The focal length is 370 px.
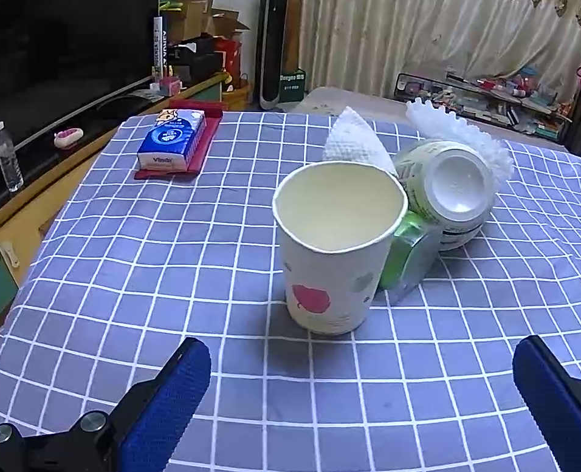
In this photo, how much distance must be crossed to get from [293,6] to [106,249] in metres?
2.64

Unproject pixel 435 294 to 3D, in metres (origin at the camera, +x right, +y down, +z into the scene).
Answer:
(0.101, 0.041, 0.247)

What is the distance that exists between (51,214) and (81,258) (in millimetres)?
1117

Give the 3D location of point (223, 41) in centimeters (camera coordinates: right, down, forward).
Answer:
(-44.4, -115.6, 201.0)

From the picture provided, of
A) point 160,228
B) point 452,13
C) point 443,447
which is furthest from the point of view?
point 452,13

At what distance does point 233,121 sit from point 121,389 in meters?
0.32

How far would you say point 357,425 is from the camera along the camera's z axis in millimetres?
174

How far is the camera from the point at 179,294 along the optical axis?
24.3cm

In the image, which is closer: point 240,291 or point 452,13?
point 240,291

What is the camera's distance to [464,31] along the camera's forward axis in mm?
2240

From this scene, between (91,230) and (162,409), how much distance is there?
25.8 centimetres

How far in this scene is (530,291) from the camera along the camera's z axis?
0.25 meters

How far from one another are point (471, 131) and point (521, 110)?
2.44 meters

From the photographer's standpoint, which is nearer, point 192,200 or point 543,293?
point 543,293

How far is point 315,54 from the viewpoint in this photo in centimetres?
263.7

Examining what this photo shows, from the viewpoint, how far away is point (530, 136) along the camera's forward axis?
79.45 inches

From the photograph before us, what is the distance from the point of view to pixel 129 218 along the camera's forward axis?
30.3cm

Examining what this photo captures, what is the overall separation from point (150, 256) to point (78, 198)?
0.13 metres

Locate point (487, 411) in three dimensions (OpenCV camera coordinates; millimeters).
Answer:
(108, 102, 174)

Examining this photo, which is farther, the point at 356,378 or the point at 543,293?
the point at 543,293

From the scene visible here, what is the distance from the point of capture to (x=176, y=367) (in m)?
0.09

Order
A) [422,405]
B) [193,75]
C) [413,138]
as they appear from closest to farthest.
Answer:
[422,405] < [413,138] < [193,75]

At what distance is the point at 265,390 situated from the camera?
192 millimetres
